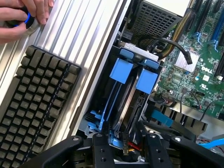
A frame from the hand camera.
Given 50 cm, is the black keyboard seen at x=35, y=105 nearer the camera than that? Answer yes or no.
yes
How far is the spot at pixel x=89, y=78 from me, looking through this camera in cm? Digits only.
32.1
For the spot at pixel x=115, y=73 and the spot at pixel x=161, y=76, whose distance to the camera is larger?
spot at pixel x=161, y=76
